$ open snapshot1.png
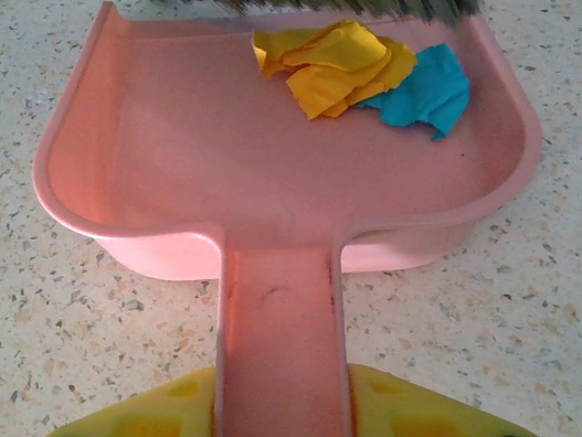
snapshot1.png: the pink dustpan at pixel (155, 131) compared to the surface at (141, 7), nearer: the pink dustpan at pixel (155, 131)
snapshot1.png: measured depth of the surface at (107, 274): 13.6 cm
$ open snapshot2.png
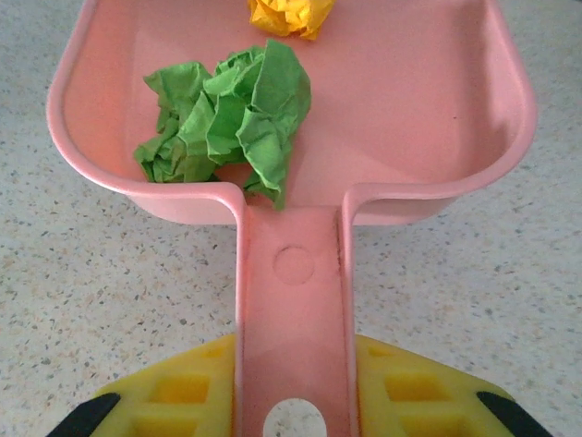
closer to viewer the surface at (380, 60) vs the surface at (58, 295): the surface at (380, 60)
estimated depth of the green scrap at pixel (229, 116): 10.5 cm
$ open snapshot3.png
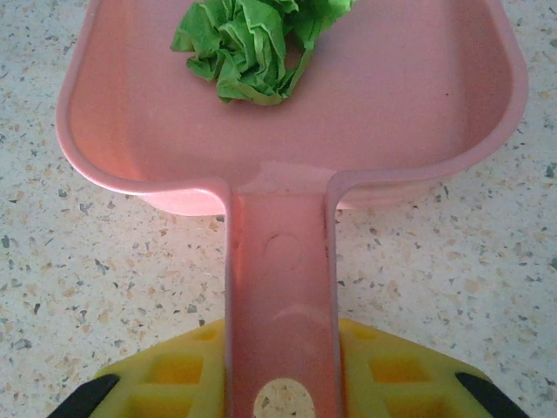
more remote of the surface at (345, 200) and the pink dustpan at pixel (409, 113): the pink dustpan at pixel (409, 113)
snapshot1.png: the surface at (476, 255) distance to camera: 12.9 cm
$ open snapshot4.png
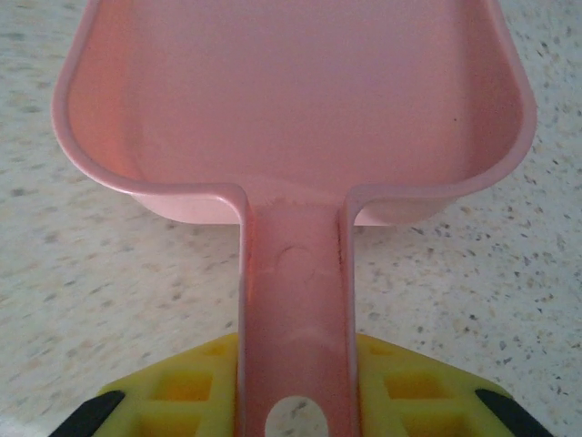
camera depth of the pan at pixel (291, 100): 13.5 cm
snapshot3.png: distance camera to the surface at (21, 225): 12.7 cm
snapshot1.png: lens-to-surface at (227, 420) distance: 7.7 cm
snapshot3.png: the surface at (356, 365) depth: 6.9 cm
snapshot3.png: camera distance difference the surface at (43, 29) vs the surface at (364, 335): 7.3 cm
